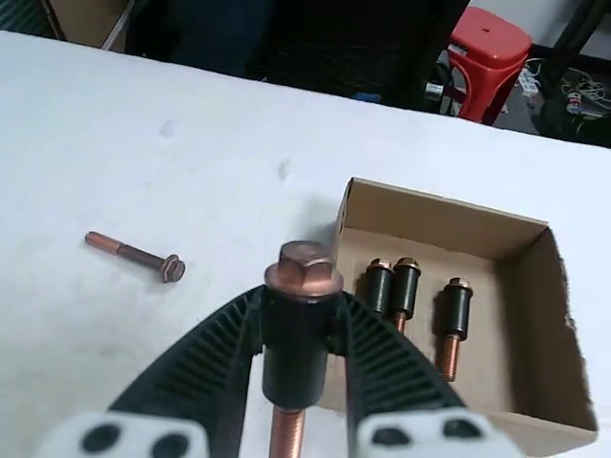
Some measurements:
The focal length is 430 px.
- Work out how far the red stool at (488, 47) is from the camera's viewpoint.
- 102.7 centimeters
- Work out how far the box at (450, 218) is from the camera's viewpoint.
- 30.4 centimeters
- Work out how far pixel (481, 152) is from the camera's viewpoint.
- 40.7 centimeters
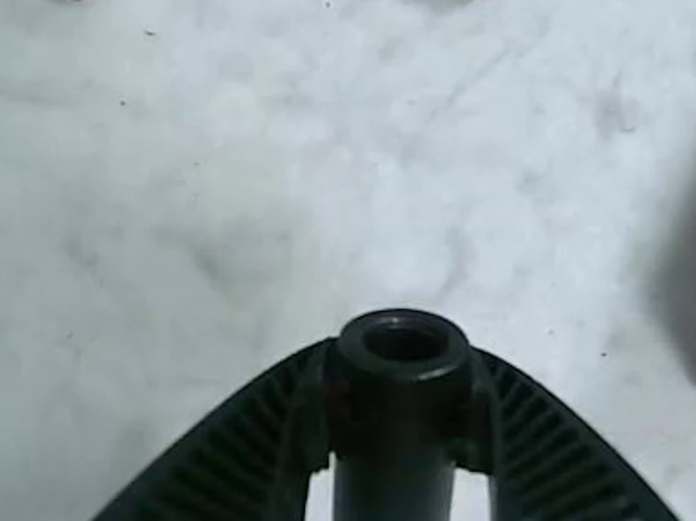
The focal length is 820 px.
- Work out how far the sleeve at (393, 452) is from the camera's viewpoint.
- 12.1 centimeters
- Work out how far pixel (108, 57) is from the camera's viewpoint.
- 20.2 centimeters
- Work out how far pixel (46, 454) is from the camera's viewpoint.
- 17.6 centimeters
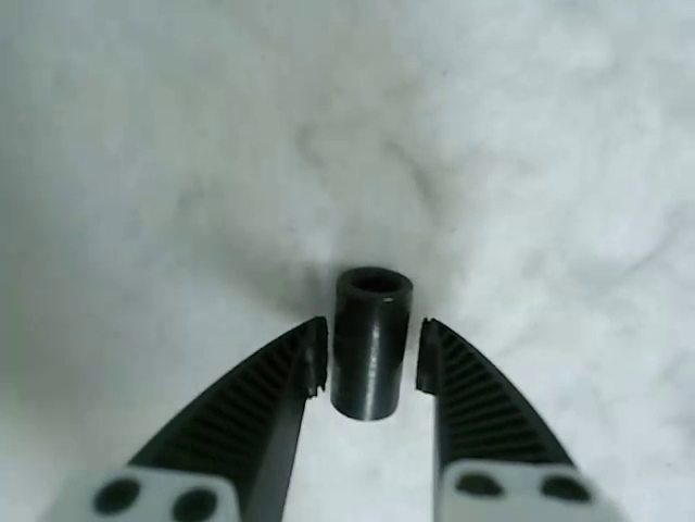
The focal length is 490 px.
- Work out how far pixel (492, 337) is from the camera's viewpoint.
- 13.9 centimeters
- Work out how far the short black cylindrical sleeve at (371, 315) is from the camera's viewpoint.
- 12.5 centimeters
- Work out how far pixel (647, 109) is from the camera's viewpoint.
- 10.9 centimeters
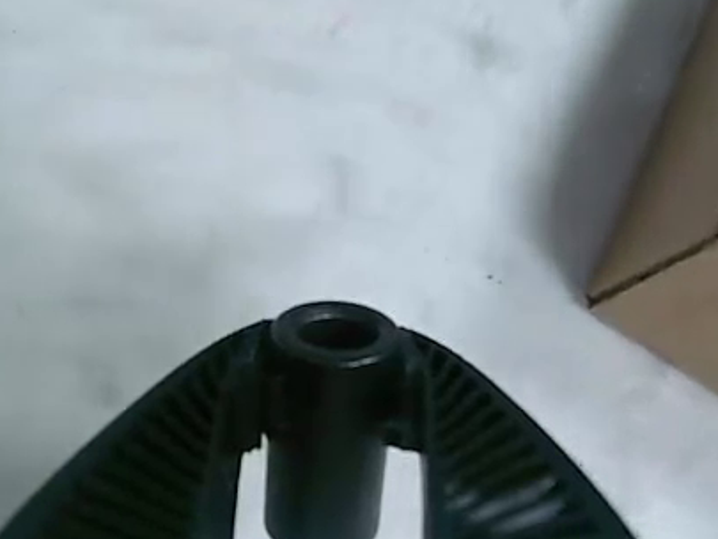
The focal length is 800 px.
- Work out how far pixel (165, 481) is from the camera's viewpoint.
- 9.7 centimeters
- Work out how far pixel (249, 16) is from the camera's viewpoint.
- 20.0 centimeters
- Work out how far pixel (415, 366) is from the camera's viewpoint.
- 12.1 centimeters
